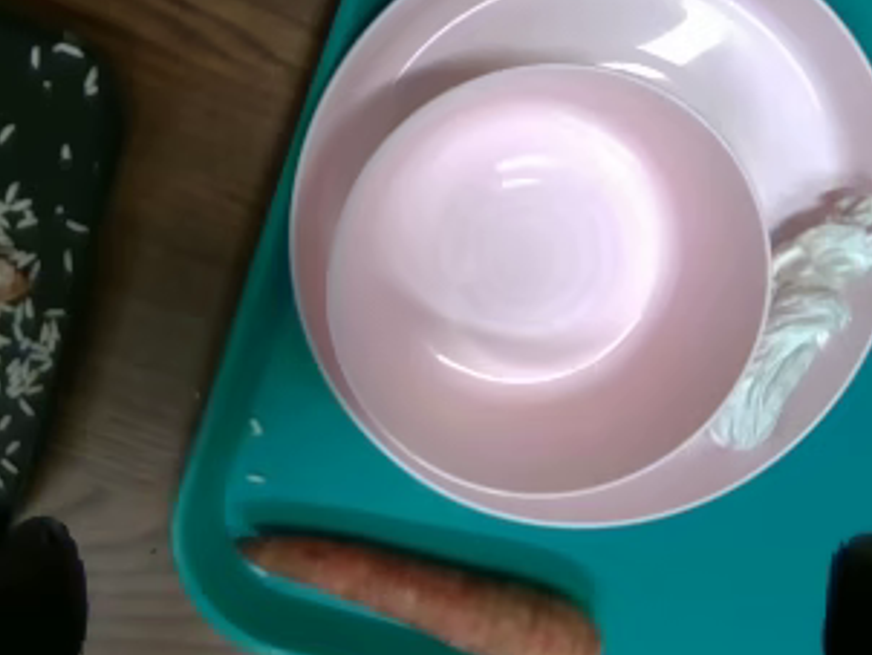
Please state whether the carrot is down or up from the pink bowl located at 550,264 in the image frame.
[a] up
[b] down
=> b
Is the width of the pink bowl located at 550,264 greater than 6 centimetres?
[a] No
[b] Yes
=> b
